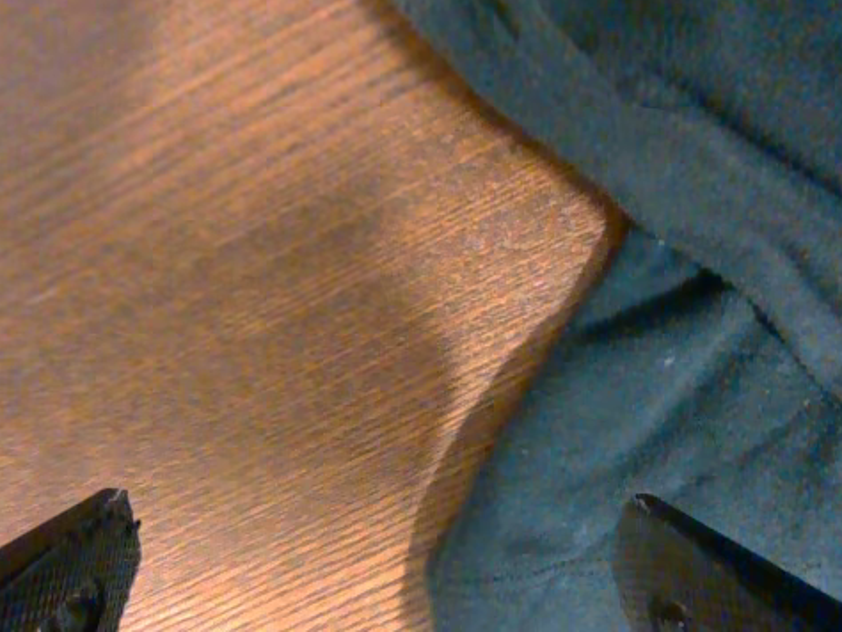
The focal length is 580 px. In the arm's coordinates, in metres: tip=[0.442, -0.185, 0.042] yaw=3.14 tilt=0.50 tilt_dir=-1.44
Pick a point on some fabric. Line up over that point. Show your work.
Fabric: at (738, 395)
Spot straight below the gripper: (388, 462)
Gap right in the image ≈ 0.084 m
Gap up in the image ≈ 0.018 m
Image right, in the arm's axes = (cos(yaw), sin(yaw)) = (cos(3.14), sin(3.14)) = (-1.000, 0.002)
Image up, in the arm's axes = (-sin(yaw), cos(yaw)) = (-0.002, -1.000)
Move = gap right × image right + gap up × image up = 0.084 × (-1.000, 0.002) + 0.018 × (-0.002, -1.000) = (-0.084, -0.018) m
Goal = tip + move = (0.442, -0.185) + (-0.084, -0.018) = (0.358, -0.203) m
Length of the move = √((-0.084)² + (-0.018)²) = 0.086 m
Lined up before the move (within 0.02 m)? 0.086 ≥ 0.02, so no
